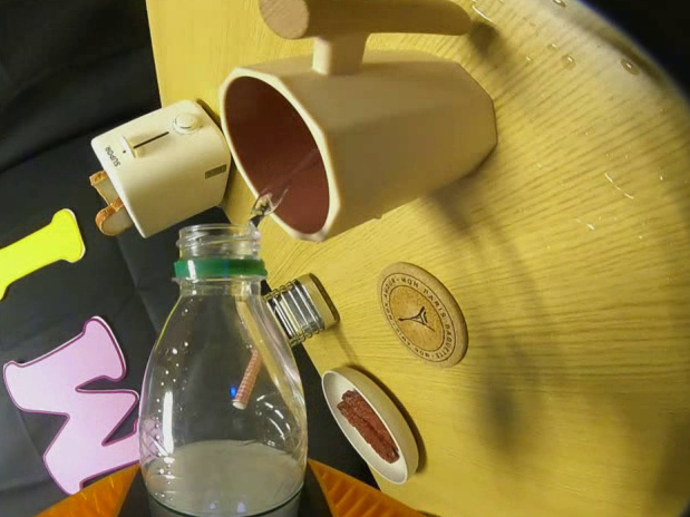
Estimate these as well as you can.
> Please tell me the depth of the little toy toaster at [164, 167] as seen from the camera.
396 mm
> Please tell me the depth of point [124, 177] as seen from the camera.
372 mm
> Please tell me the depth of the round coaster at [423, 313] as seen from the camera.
285 mm
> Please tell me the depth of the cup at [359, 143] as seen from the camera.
111 mm
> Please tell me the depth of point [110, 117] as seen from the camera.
862 mm
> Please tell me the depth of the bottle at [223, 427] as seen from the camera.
89 mm
